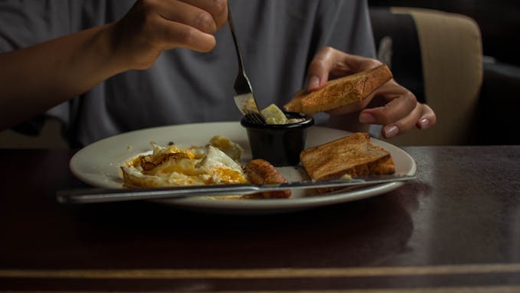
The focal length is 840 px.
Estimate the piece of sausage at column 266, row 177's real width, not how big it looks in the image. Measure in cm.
1.9cm
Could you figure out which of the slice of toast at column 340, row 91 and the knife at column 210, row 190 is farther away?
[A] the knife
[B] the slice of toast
[B]
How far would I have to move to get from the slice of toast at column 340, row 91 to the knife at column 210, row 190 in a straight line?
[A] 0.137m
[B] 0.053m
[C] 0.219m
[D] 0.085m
[C]
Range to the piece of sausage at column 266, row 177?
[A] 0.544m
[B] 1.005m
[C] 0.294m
[A]
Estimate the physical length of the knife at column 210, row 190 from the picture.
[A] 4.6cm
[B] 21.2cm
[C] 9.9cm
[B]
